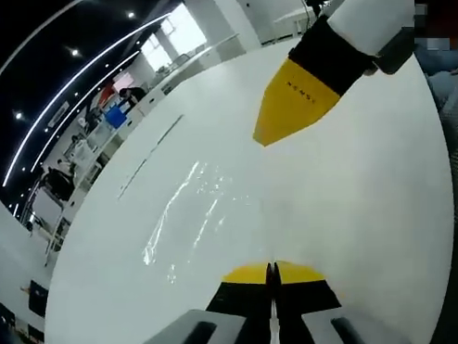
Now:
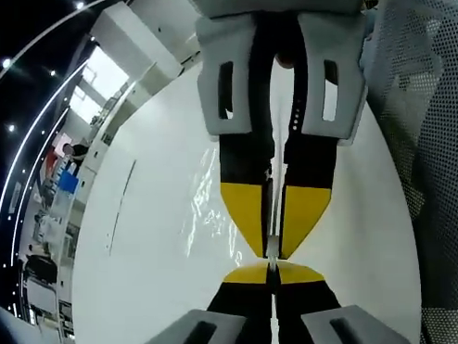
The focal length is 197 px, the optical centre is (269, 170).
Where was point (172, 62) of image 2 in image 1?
[253, 38]
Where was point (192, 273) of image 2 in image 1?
[184, 248]
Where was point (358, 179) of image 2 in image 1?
[410, 220]
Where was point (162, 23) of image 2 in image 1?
[252, 0]
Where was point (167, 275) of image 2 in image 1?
[160, 239]
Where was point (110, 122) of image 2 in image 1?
[176, 76]
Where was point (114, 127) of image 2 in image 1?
[177, 81]
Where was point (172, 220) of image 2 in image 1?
[191, 185]
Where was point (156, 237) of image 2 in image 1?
[168, 196]
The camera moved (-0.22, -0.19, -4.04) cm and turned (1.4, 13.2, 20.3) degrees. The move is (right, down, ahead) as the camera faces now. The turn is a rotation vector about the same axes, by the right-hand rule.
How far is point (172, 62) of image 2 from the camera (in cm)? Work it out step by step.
In image 1: (253, 38)
Lens distortion: too large to triangulate
Depth ≈ 325.5 cm
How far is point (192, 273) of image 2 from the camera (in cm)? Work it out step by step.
In image 1: (184, 248)
Lens distortion: too large to triangulate
Depth ≈ 21.0 cm
